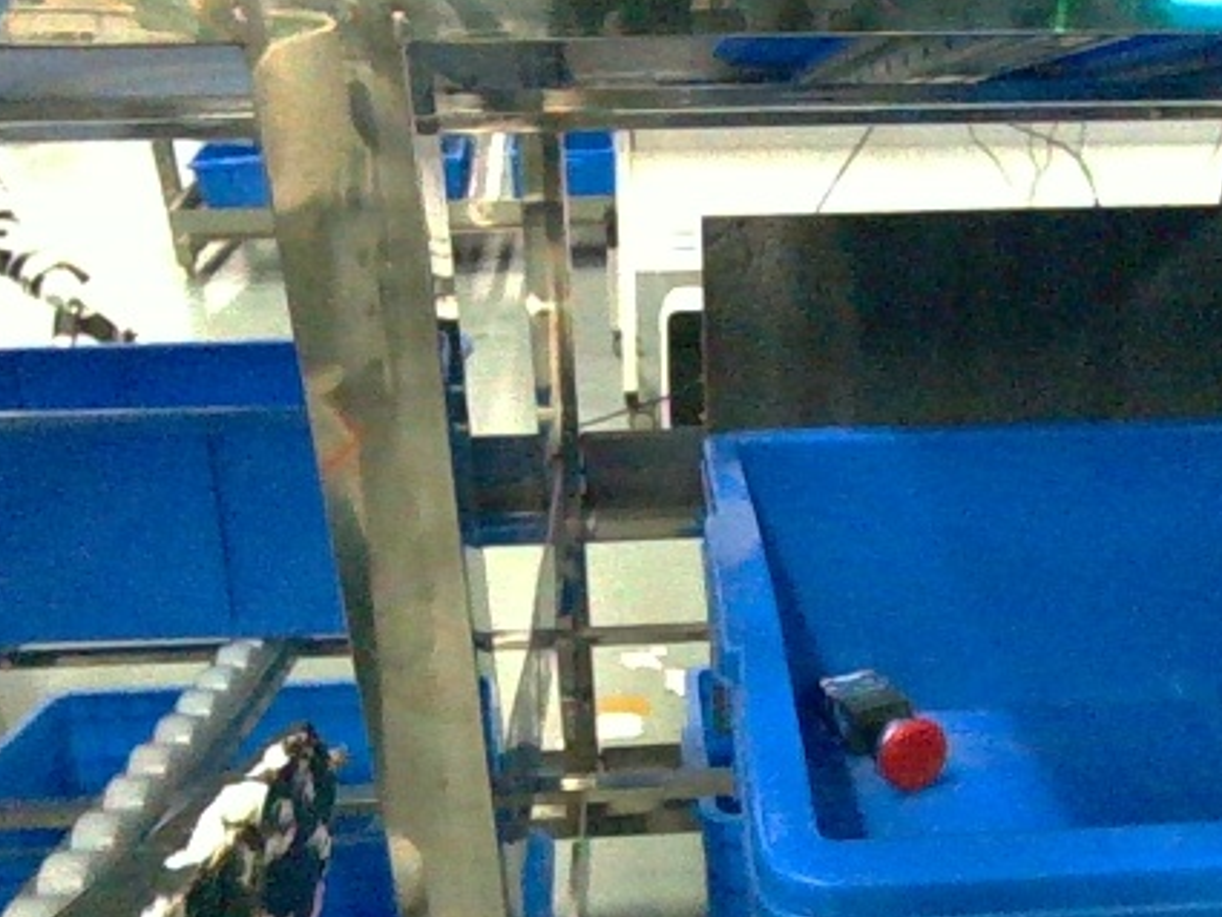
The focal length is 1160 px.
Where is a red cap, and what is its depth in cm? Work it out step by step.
Pixel: (910, 754)
Opposite edges: (899, 790), (923, 716)
Size in pixels = √((923 − 899)² + (790 − 716)²) = 78 px
Actual size ≈ 3.9 cm
Distance = focal length × actual size ÷ size in pixels = 1160 × 3.9 ÷ 78 = 58.0 cm
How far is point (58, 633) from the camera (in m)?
0.796
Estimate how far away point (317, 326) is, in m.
0.285
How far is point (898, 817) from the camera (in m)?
0.564
